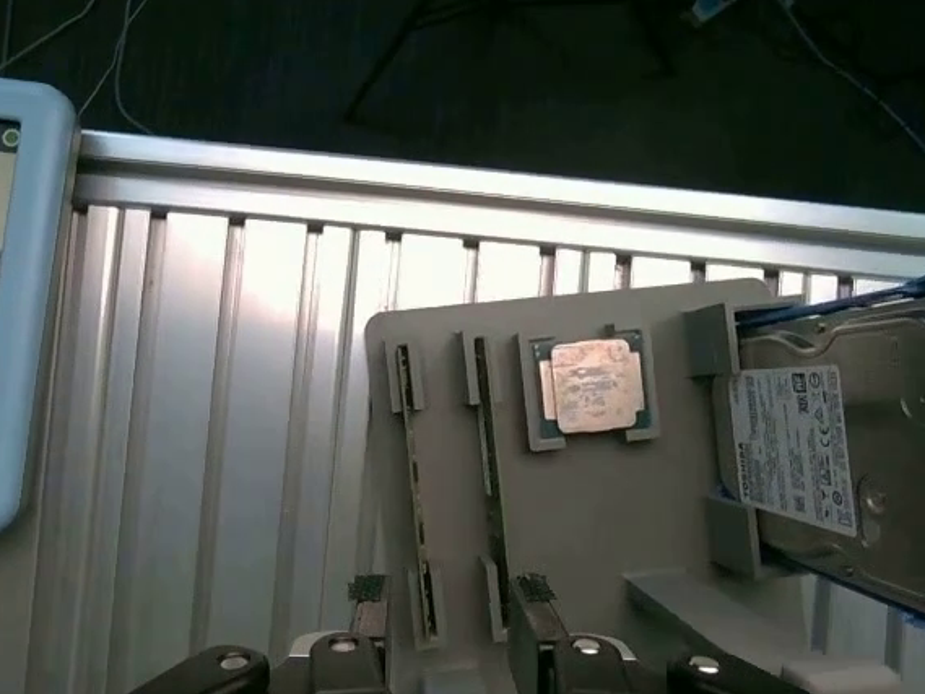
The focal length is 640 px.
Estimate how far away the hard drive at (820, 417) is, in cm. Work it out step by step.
True size ≈ 9.9 cm
Opposite edges: (820, 317), (820, 572)
Size in the image = 572 − 317 = 255 px
Depth = focal length × true size ÷ size in the image = 640 × 9.9 ÷ 255 = 24.8 cm
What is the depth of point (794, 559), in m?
0.27
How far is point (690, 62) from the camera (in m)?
1.19
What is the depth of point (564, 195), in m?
0.33
